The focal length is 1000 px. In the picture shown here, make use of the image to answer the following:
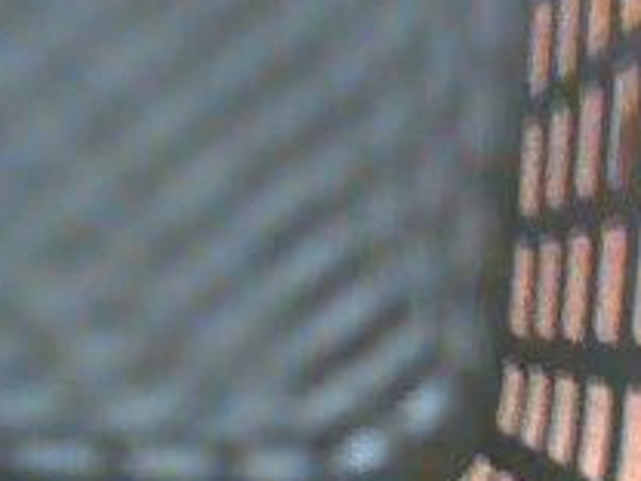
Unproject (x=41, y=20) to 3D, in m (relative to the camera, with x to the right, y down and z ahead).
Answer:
(-0.090, -0.071, 0.326)

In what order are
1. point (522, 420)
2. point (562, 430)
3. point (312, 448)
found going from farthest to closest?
point (312, 448), point (522, 420), point (562, 430)

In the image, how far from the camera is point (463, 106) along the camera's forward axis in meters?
0.322

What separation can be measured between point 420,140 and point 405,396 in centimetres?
8.1

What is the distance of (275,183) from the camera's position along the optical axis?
0.323m

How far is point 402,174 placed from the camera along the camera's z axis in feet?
1.057

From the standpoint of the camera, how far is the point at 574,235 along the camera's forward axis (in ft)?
0.835

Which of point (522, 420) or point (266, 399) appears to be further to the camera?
point (266, 399)

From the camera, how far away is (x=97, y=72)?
325 mm

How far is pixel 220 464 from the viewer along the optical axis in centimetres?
31.5

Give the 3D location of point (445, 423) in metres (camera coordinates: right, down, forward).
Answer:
(0.039, 0.058, 0.314)

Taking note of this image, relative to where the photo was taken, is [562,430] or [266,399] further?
[266,399]

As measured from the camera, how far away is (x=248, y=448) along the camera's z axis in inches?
12.44

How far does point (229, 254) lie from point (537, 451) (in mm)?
117

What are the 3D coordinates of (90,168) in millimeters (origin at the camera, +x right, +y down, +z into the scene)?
(-74, -23, 323)

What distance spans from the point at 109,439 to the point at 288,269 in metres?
0.080

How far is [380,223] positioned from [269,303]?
0.043 metres

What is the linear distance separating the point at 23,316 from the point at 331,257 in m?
0.102

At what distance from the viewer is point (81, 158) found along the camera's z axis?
32.3 centimetres

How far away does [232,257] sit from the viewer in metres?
0.321

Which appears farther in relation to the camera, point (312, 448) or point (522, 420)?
point (312, 448)

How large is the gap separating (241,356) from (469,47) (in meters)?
0.121

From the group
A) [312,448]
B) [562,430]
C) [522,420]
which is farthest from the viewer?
[312,448]
